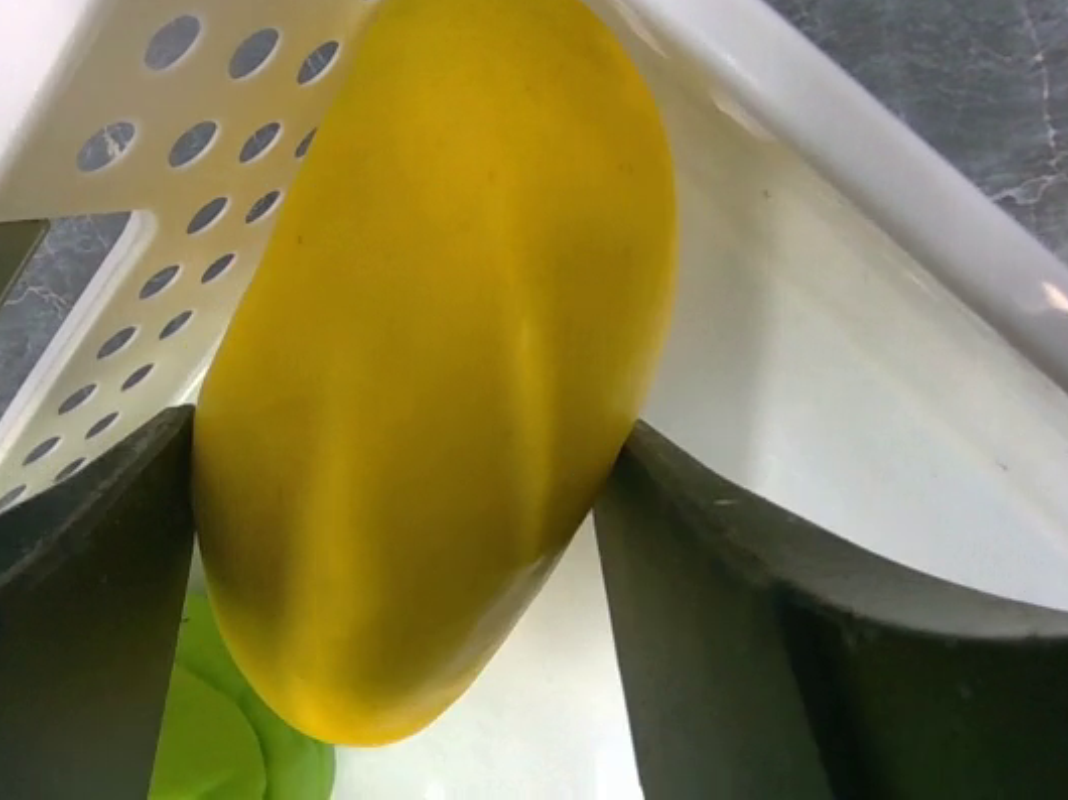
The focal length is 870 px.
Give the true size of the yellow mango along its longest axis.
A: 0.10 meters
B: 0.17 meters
A
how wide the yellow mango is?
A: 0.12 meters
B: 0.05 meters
B
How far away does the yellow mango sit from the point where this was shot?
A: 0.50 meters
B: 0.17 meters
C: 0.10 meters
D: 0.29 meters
C
